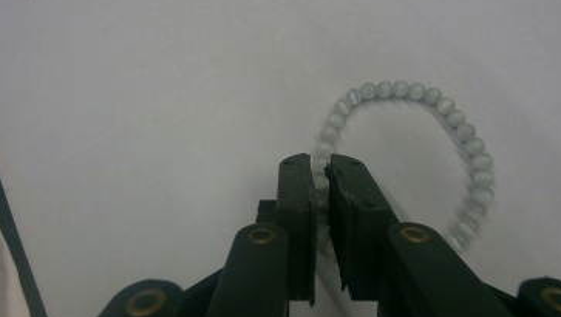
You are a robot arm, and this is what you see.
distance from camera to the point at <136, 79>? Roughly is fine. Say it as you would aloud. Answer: thirteen centimetres
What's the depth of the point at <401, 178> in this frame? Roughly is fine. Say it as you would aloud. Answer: eleven centimetres
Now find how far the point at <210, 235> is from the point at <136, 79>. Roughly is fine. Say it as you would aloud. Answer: seven centimetres
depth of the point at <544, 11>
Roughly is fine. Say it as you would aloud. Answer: twelve centimetres
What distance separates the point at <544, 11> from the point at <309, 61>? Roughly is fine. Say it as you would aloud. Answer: nine centimetres
